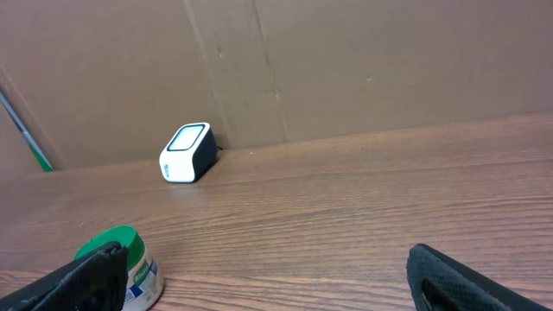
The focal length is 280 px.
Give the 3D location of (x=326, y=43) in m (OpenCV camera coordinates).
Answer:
(0.101, -0.214, 0.540)

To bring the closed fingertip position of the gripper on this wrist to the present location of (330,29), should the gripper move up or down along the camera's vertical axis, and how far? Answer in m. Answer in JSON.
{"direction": "up", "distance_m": 0.270}

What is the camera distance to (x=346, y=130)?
24.10 inches

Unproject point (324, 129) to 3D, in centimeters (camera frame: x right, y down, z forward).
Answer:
(11.2, -5.6, 62.3)

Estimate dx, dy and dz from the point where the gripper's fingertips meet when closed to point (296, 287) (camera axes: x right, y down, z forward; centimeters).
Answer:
(2.5, 10.8, 20.5)

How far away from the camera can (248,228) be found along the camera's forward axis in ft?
1.34

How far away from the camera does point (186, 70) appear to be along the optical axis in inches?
25.22

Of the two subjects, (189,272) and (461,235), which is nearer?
(461,235)

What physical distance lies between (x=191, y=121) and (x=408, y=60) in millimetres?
503

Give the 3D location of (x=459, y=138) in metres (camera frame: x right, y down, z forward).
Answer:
(0.327, -0.028, 0.491)

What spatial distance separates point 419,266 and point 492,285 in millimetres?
24

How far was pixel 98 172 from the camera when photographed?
77.7 centimetres

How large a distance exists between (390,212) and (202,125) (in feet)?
1.41

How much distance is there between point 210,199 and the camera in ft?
1.65

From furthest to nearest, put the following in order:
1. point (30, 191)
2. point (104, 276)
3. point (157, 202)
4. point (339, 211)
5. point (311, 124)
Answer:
point (30, 191)
point (311, 124)
point (157, 202)
point (339, 211)
point (104, 276)

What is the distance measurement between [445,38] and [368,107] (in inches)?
6.92

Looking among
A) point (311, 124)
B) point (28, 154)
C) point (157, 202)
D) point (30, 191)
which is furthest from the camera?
point (28, 154)

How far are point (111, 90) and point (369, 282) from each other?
74.9cm

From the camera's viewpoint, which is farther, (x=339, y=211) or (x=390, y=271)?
(x=339, y=211)

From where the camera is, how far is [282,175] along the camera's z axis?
0.52m

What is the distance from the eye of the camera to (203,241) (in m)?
0.40

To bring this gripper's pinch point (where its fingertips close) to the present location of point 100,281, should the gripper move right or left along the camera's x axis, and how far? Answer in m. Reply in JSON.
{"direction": "left", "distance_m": 0.050}

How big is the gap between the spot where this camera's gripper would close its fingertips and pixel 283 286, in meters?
0.24

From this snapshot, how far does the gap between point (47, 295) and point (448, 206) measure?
0.40m

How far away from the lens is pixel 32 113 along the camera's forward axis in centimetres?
86.3

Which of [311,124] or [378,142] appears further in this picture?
[311,124]

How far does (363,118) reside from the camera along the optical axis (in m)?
0.59
